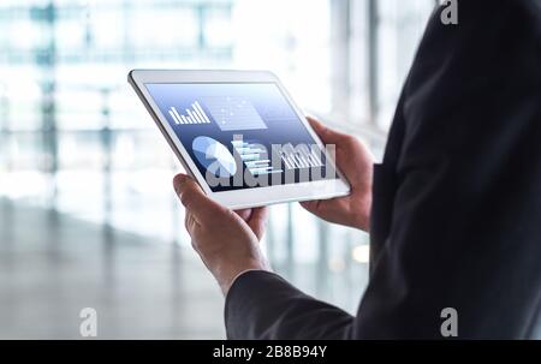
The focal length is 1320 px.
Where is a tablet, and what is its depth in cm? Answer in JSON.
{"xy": [238, 135], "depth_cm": 142.8}
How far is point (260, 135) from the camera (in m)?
1.454
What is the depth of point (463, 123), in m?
1.112
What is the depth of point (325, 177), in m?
1.536
